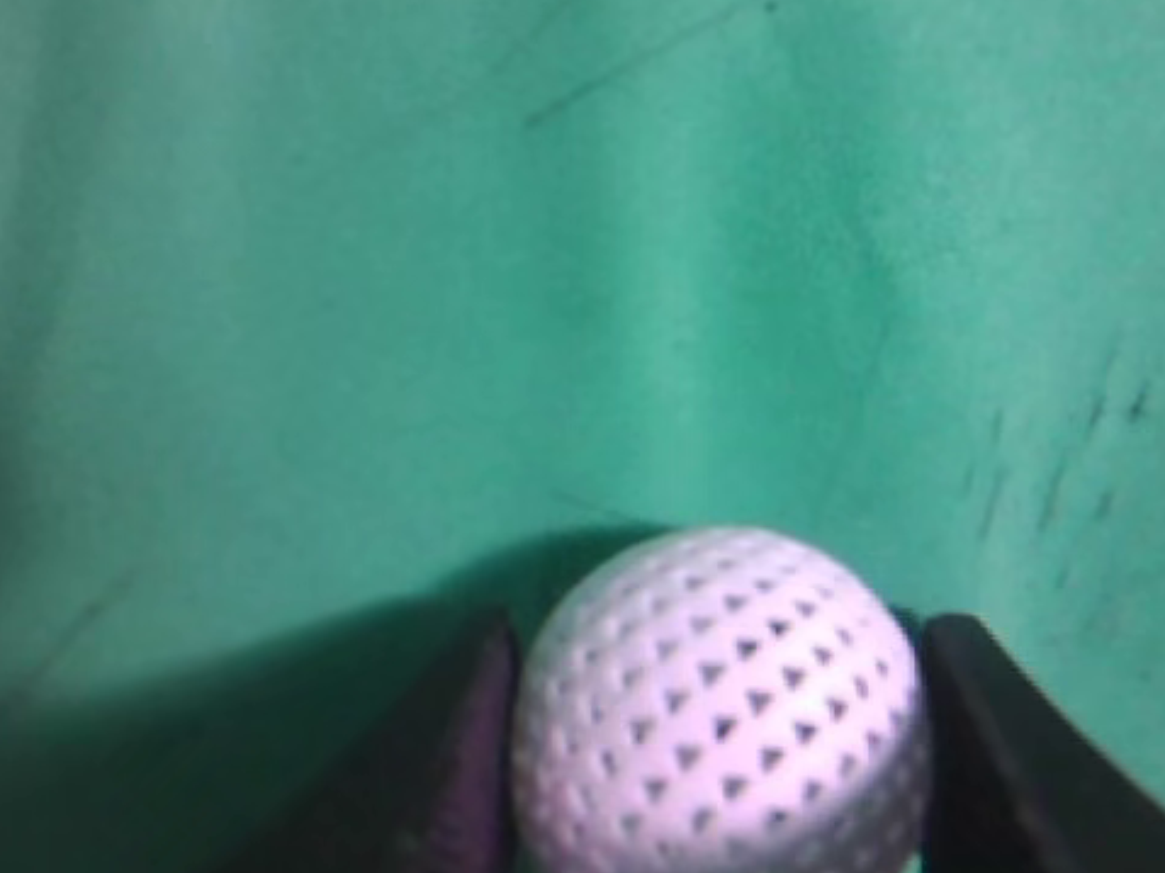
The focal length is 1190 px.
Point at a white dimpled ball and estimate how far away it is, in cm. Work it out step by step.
Pixel: (721, 735)
Edge pixels: (514, 752), (927, 752)
Apparent size = 927 - 514 = 413 px
Real size ≈ 3.5 cm
Depth = focal length · real size / apparent size = 1190 · 3.5 / 413 = 10.1 cm
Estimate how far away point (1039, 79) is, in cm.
12.6
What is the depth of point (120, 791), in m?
0.14
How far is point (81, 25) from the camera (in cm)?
13.0
